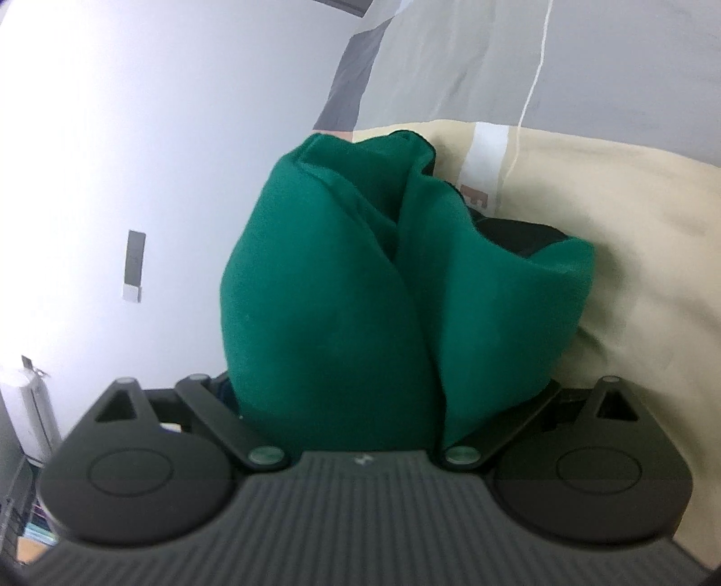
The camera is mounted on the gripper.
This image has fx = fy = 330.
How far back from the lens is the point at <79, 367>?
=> 55.9 inches
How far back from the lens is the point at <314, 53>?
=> 52.3 inches
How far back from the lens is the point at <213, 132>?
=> 52.5 inches
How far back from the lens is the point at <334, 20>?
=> 50.5 inches
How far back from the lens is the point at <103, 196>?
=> 49.0 inches
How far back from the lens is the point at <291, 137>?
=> 57.0 inches
